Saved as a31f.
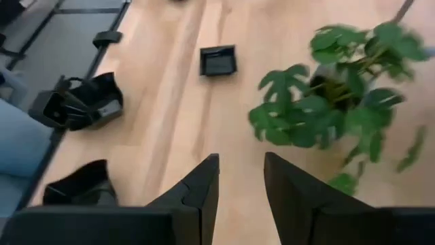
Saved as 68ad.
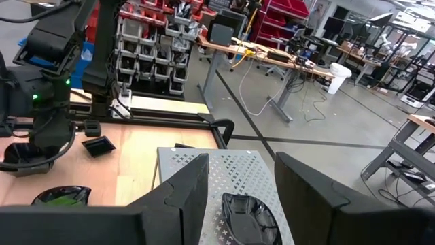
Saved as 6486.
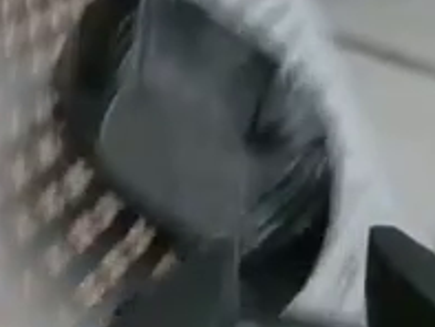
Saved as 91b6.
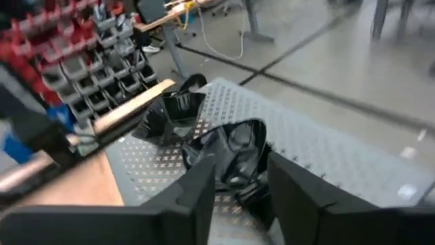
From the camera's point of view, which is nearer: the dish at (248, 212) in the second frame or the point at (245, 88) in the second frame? the dish at (248, 212) in the second frame
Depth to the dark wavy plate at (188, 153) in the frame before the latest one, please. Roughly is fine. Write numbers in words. nineteen centimetres
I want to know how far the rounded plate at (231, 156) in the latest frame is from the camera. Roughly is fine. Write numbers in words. twenty-three centimetres
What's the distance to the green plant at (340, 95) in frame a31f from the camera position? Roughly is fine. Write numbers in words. twenty-four centimetres
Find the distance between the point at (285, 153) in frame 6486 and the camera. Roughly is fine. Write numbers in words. twenty-one centimetres
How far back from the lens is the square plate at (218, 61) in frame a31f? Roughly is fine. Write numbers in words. thirty-eight centimetres
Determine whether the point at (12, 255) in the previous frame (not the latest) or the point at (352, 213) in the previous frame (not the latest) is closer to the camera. the point at (12, 255) in the previous frame (not the latest)
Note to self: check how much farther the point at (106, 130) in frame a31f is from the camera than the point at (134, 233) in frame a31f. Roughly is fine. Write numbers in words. thirty-one centimetres
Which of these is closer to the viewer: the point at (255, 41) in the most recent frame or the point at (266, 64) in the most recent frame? the point at (266, 64) in the most recent frame
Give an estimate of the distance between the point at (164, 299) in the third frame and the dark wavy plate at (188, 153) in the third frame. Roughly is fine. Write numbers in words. eleven centimetres
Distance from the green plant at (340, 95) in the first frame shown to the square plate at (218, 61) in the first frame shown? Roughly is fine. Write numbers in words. twenty-one centimetres
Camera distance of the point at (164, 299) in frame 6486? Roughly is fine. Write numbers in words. eight centimetres
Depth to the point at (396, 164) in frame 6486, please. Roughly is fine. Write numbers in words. two hundred twenty-seven centimetres
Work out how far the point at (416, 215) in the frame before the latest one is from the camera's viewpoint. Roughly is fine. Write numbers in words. two hundred sixteen centimetres
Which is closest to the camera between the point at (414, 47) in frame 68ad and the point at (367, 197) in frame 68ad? the point at (367, 197) in frame 68ad
